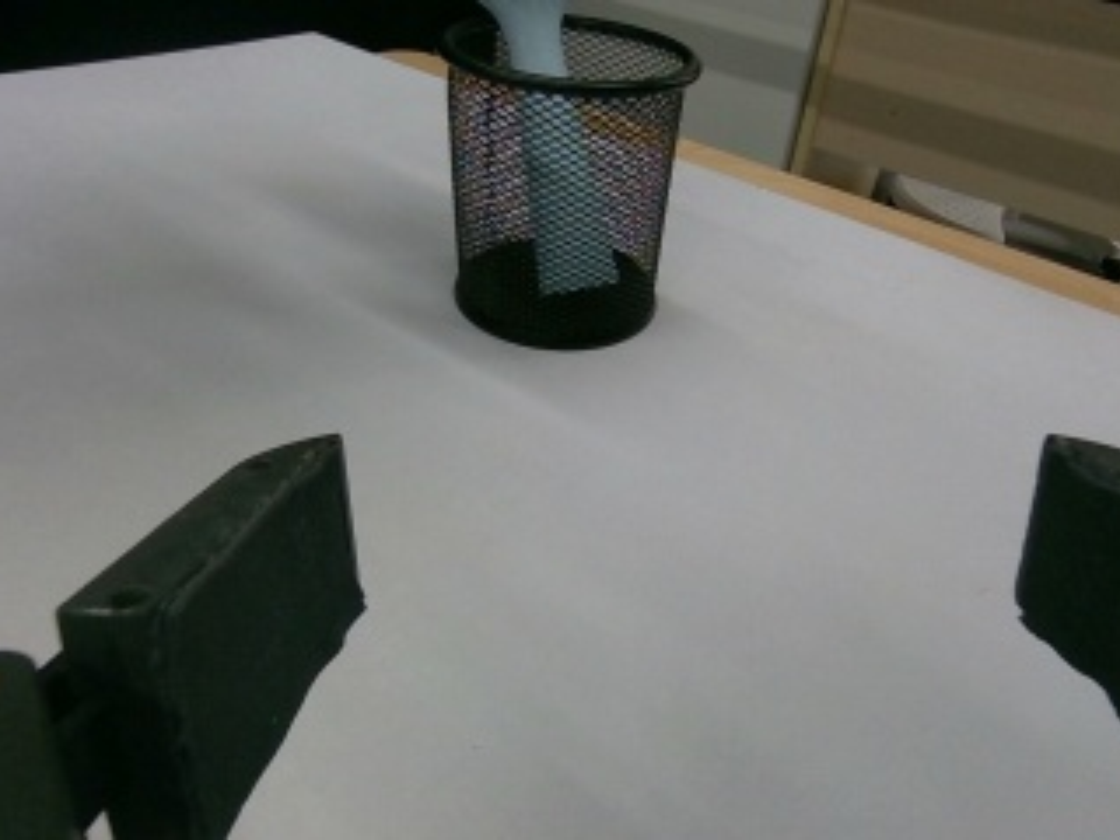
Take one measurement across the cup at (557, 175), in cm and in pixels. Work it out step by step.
Physical size ≈ 7.7 cm
Opposite edges: (450, 155), (666, 197)
Size in the image = √((666 − 450)² + (197 − 155)²) = 220 px
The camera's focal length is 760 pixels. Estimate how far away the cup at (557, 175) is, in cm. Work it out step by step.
Depth = focal length × physical size / size in the image = 760 × 7.7 / 220 = 26.6 cm
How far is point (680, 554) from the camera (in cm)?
21.4
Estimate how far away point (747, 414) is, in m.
0.269
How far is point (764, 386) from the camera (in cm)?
28.5
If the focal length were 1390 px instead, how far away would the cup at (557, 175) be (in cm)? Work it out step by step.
Depth = focal length × physical size / size in the image = 1390 × 7.7 / 220 = 48.6 cm
